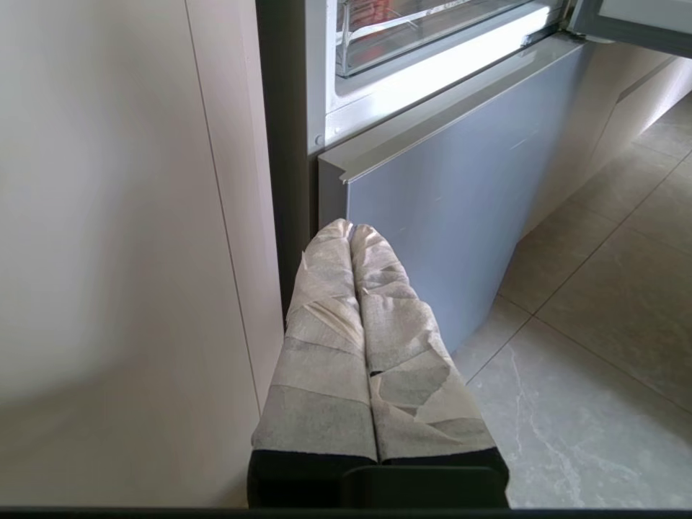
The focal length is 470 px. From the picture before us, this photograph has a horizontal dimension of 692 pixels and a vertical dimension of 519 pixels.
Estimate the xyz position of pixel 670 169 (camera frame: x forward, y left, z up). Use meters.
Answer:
(1.944, -1.259, 0.353)

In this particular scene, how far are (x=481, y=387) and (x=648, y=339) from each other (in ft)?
1.69

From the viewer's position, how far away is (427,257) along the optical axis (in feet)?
2.47

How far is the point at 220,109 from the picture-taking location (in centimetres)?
41.4

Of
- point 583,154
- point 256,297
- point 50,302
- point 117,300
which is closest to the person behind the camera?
point 50,302

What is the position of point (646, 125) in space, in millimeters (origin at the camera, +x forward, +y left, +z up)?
(2044, -1232, 554)

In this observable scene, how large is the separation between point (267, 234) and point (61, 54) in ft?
0.99

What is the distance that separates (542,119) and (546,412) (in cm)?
73.5

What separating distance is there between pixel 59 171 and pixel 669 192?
2.07 metres

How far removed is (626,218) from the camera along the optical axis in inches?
67.83

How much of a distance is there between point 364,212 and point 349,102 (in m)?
0.12

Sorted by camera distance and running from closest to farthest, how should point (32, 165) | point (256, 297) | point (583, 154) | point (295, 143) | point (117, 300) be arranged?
1. point (32, 165)
2. point (117, 300)
3. point (295, 143)
4. point (256, 297)
5. point (583, 154)

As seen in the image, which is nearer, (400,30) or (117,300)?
(117,300)

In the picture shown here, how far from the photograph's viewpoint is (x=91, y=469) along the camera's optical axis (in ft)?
1.76

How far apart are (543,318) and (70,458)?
1253 millimetres

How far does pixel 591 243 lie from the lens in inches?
64.00

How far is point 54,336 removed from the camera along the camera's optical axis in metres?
0.40

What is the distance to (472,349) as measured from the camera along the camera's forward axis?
1.31 meters

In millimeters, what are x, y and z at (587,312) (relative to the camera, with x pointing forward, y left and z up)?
(1422, -695, -154)

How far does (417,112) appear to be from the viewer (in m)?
0.60

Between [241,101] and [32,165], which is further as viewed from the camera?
[241,101]

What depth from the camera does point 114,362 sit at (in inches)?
18.60

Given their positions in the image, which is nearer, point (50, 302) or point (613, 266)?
point (50, 302)
